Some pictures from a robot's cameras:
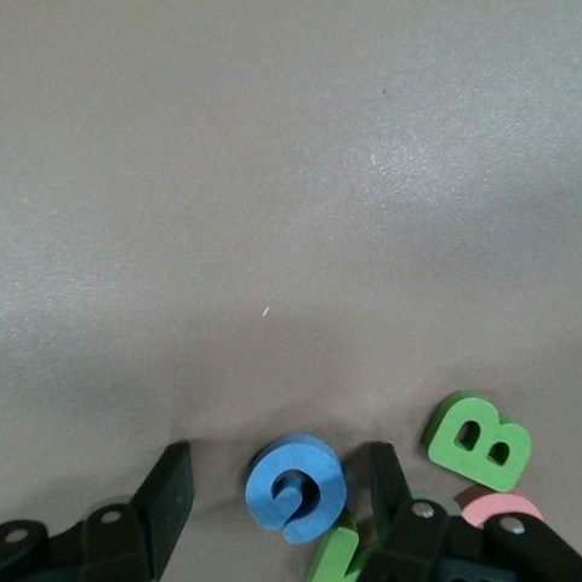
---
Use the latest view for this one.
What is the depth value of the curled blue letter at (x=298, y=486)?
about 15.3 cm

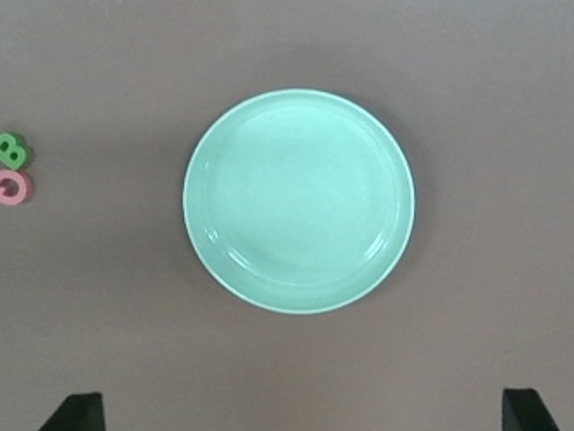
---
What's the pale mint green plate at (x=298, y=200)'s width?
about 19.7 cm

